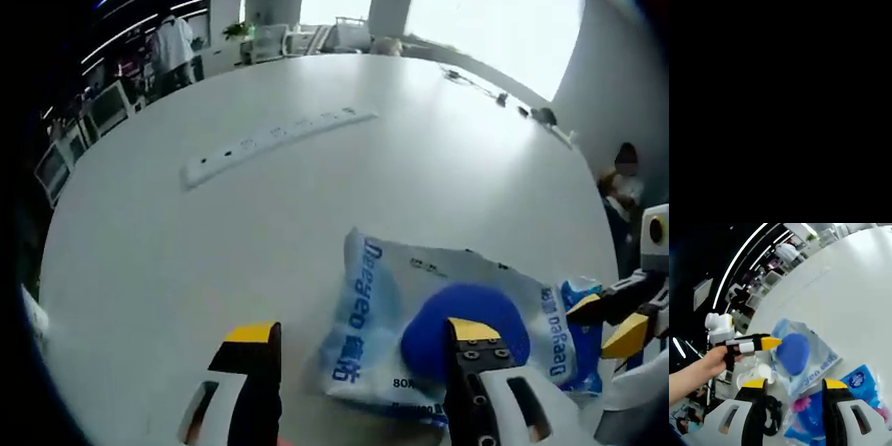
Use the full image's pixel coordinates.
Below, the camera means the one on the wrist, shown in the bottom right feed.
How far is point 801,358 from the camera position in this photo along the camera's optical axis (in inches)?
6.90

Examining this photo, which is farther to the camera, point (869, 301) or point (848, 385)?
point (869, 301)

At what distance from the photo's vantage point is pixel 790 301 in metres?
0.39

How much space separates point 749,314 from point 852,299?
3.58m

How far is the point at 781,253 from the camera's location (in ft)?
6.22

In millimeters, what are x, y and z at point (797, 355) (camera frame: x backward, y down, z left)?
(-188, 41, -33)

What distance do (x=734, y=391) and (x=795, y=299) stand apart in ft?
1.76

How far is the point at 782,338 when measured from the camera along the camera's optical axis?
0.26 m

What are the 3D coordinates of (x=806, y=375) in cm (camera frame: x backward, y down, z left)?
(-14.9, 6.8, -4.1)

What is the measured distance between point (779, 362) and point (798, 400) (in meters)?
0.11

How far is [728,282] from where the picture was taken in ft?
13.21

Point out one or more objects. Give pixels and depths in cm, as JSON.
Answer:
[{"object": "blue packet", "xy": [858, 385], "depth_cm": 7.4}]

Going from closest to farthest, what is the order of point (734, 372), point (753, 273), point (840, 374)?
1. point (840, 374)
2. point (734, 372)
3. point (753, 273)

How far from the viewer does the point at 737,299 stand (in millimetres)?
3035

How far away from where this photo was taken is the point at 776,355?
9.73 inches

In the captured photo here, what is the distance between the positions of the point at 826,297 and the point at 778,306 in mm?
289

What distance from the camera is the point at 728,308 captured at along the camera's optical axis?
175.99 inches

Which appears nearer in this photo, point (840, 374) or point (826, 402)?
point (826, 402)
